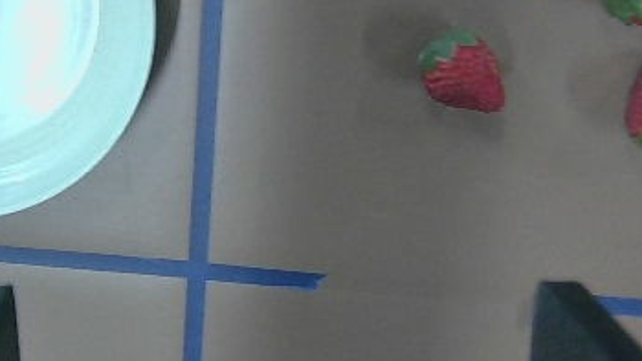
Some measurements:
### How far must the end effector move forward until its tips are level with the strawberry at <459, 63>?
8.0 inches ahead.

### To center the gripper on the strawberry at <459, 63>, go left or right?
I'm going with right.

